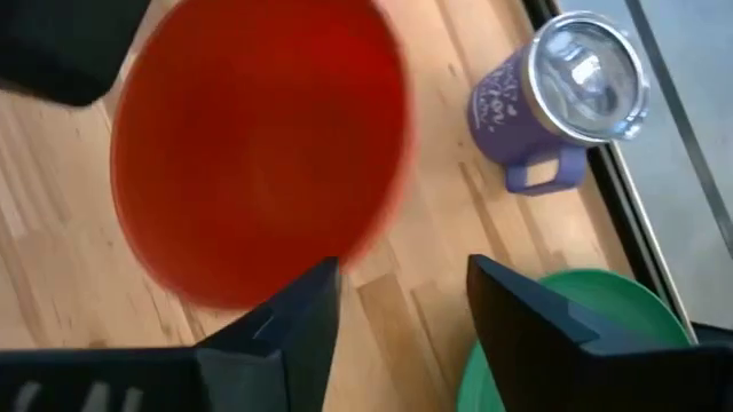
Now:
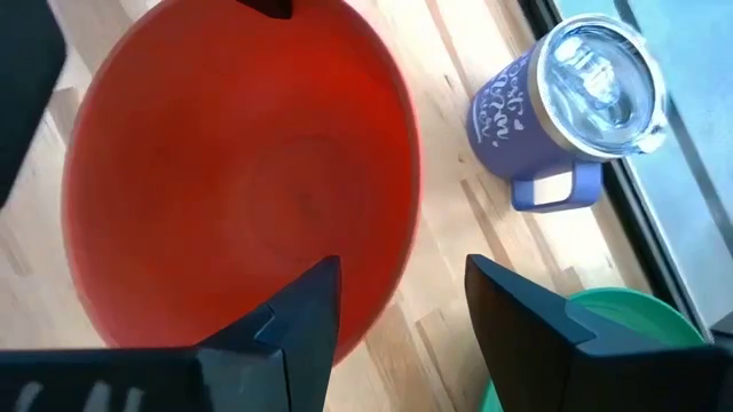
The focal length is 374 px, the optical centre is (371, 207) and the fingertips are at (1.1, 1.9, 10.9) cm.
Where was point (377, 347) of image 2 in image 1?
[372, 308]
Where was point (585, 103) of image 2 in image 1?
[573, 92]
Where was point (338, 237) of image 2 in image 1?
[343, 203]
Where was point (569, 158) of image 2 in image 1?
[556, 142]
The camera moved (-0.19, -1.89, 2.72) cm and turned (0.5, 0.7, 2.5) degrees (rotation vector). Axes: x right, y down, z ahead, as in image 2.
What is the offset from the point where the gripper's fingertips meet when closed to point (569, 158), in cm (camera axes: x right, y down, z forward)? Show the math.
Match in image 1: (556, 142)
Lens distortion: small
With the camera's turn undone = (556, 142) rotated by (-0.5, -0.7, -2.5) degrees = (547, 138)
Disparity in x = 547 − 569 = -22 px
Pixels from centre = 547 − 371 = 176 px
Depth = (focal length × move right − pixels from centre × move ahead) / disparity = (374 × (-0.19) − 176 × 2.72) / (-22) = (-71.06 − 478.72) / (-22) = -549.78 / (-22) = 25.0 cm
Right of the camera ≈ 13.4 cm
Down from the camera ≈ -3.3 cm
Offset = (right, down, depth) − fingertips = (13.4, -3.3, 25.0) − (1.1, 1.9, 10.9) = (12.3, -5.2, 14.1) cm
Would the fingertips close on that exact spot? no
